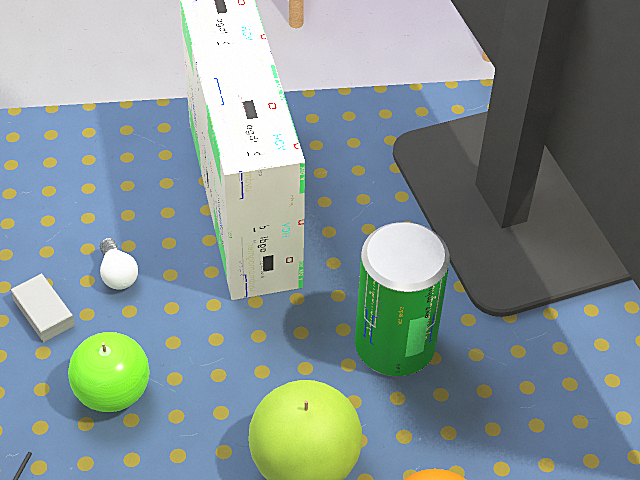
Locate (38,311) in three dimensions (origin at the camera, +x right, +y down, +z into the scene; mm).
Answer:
(-230, 58, 1024)

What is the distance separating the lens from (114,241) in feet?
3.509

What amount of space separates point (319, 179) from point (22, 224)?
0.267 metres

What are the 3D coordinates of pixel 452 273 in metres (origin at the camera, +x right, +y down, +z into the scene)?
(0.114, 0.029, 1.078)

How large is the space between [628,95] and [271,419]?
34.1cm

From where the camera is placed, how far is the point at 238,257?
3.320 ft

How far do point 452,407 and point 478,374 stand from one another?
3.9 centimetres

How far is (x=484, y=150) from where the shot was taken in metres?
1.088

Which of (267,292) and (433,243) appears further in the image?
(267,292)

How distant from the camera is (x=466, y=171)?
1140mm

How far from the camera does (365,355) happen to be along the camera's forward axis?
3.293ft

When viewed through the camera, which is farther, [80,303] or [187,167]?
[187,167]

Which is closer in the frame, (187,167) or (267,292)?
(267,292)

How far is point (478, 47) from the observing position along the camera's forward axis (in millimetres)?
2414

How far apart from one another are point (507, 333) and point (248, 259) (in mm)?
223

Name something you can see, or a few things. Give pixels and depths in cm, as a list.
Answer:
- box (244, 146): 95.0 cm
- can (400, 298): 92.5 cm

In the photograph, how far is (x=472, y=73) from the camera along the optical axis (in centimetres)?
236.8

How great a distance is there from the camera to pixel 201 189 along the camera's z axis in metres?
1.133
